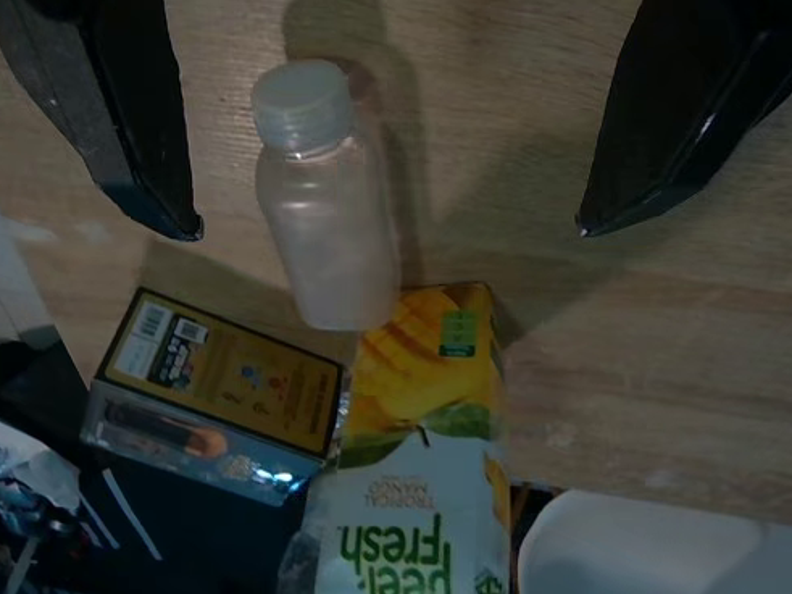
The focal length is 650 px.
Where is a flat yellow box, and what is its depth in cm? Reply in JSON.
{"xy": [221, 391], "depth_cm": 39.2}
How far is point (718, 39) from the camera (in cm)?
7.4
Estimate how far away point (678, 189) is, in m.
0.09
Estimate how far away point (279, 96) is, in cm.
24.9
